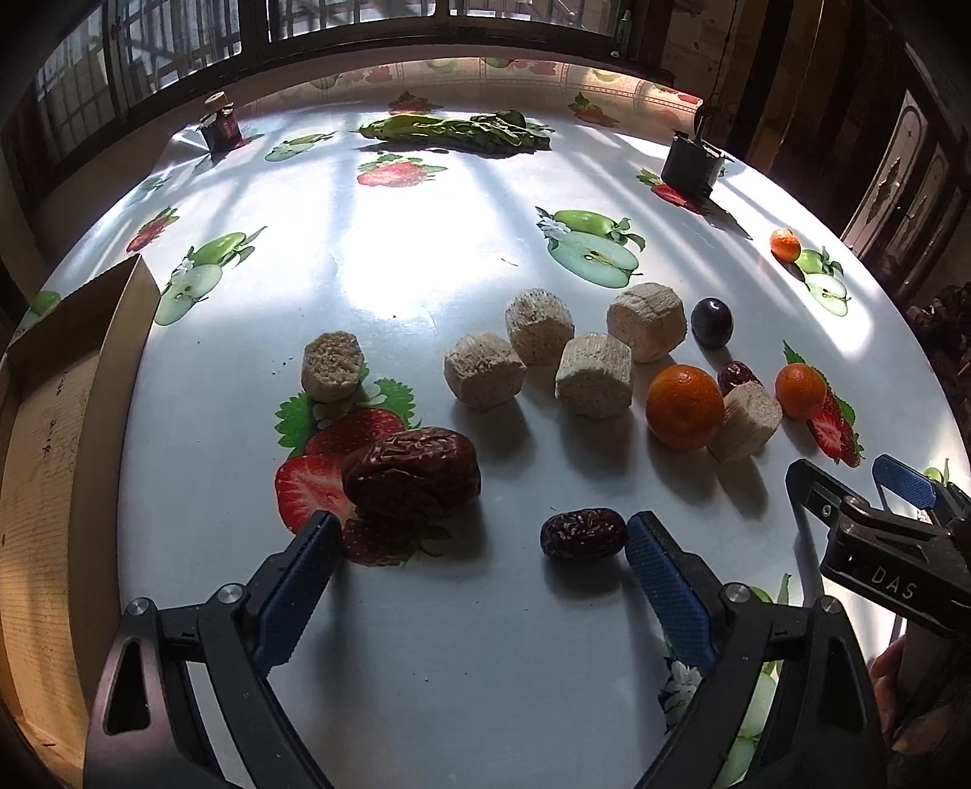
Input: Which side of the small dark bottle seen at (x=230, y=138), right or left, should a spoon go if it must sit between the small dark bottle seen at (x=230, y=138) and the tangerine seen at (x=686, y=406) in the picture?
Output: right
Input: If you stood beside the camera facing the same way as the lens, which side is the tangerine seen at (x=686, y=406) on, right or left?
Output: right
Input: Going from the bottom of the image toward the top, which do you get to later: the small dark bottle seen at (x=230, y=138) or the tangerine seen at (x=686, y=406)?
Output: the small dark bottle
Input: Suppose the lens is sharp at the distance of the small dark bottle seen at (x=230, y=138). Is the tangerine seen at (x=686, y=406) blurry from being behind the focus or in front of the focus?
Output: in front of the focus
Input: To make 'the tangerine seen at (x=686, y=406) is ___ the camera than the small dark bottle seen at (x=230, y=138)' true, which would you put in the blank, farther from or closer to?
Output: closer to
